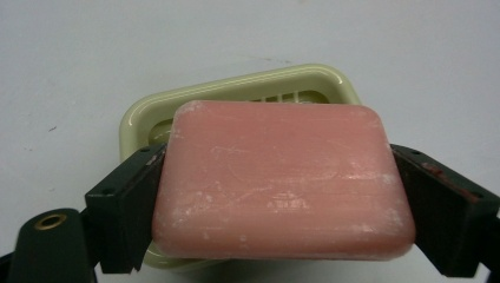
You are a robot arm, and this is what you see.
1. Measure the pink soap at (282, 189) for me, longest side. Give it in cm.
Approximately 7.1 cm.
